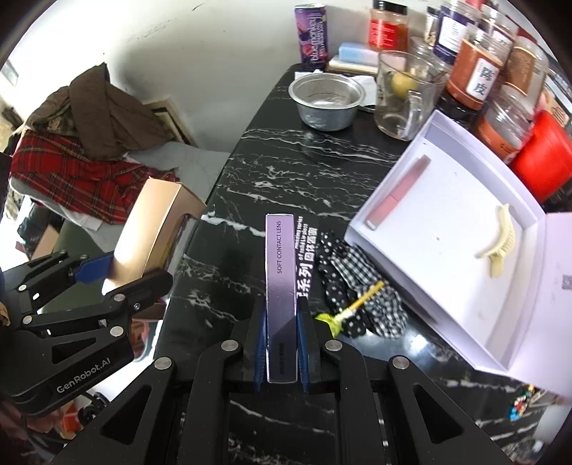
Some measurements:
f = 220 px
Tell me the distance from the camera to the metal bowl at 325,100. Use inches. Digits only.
10.9
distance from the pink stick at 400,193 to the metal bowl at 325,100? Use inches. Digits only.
7.3
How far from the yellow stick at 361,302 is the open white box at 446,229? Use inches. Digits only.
5.7
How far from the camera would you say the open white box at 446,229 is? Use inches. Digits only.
7.8
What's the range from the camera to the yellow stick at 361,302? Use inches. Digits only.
6.3
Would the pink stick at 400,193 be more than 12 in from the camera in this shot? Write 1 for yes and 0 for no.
0
